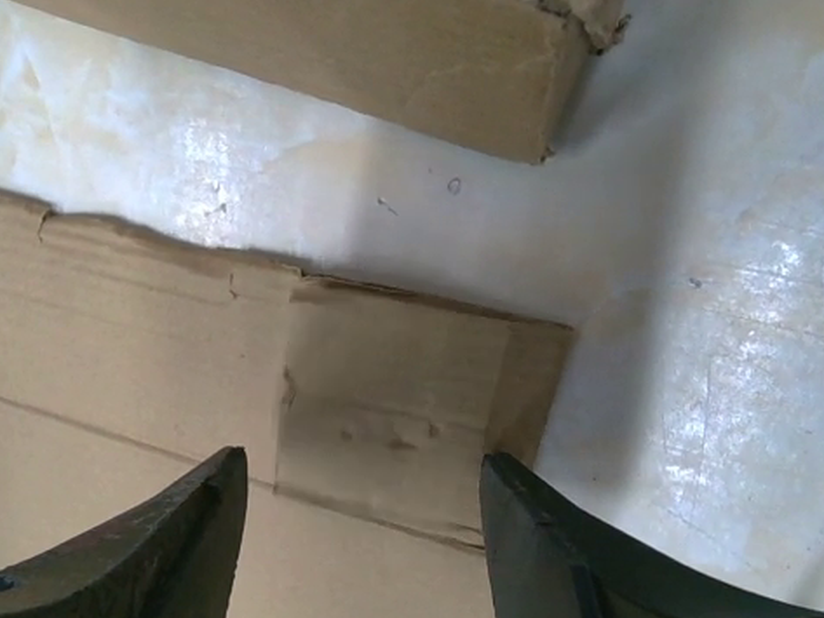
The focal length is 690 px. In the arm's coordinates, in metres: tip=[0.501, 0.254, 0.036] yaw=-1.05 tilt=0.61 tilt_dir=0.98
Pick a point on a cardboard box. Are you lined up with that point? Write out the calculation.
Cardboard box: at (464, 47)
Where the gripper would land if lowered vertically: (372, 442)
Offset right in the image: about 0.025 m
Offset up in the image: about 0.079 m
Image right, in the arm's axes = (cos(yaw), sin(yaw)) = (cos(-1.05), sin(-1.05)) = (0.498, -0.867)
Image up, in the arm's axes = (-sin(yaw), cos(yaw)) = (0.867, 0.498)
Move = offset right * image right + offset up * image up = 0.025 * (0.498, -0.867) + 0.079 * (0.867, 0.498) = (0.081, 0.018) m
Target = tip + move = (0.501, 0.254) + (0.081, 0.018) = (0.582, 0.272) m
Length of the move = sqrt(0.081^2 + 0.018^2) = 0.083 m
Lined up (within 0.02 m)? 0.083 >= 0.02, so no
